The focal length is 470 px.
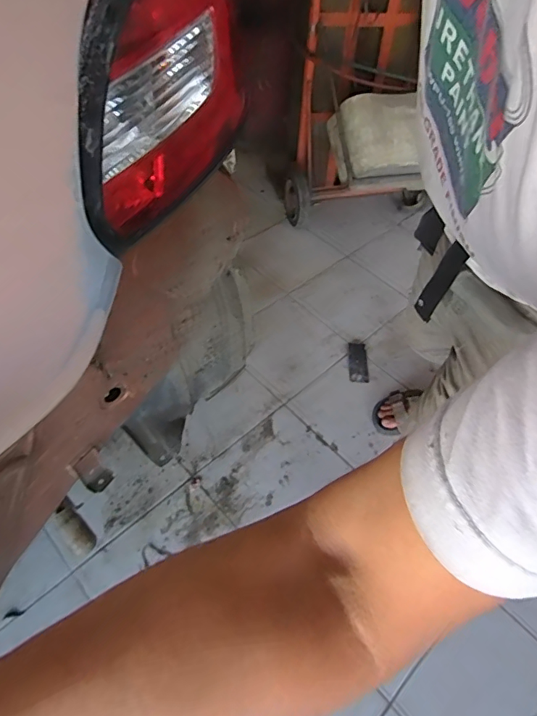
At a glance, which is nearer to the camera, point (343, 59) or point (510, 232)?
point (510, 232)

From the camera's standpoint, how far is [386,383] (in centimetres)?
131.5

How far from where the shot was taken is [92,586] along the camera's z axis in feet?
3.294

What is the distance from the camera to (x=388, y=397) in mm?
1256

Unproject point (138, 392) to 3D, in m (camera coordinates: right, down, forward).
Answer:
(-0.210, 0.055, 0.794)

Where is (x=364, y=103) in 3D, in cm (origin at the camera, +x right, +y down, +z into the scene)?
(27.9, -73.8, 131.5)

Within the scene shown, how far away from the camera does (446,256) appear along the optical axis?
559mm

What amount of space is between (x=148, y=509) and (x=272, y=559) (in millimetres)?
942

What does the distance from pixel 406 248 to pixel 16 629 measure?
1.498 metres

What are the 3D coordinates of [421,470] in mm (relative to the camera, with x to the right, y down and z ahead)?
(63, 46, 192)

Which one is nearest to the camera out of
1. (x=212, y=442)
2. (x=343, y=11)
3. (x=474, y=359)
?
(x=474, y=359)

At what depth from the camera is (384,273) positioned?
1596 millimetres

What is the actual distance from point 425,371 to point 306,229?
710 millimetres

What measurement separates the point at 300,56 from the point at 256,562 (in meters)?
1.882

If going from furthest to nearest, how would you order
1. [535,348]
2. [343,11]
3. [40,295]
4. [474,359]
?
[343,11] > [474,359] > [40,295] > [535,348]

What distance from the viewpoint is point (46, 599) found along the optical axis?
99.1 centimetres

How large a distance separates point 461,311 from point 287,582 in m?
0.455

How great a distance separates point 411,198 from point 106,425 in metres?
1.505

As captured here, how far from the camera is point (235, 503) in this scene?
112.2 centimetres

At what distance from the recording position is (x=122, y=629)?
0.228 m

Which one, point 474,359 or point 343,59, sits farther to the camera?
point 343,59

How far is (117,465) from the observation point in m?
1.163

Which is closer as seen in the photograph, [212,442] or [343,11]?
[212,442]
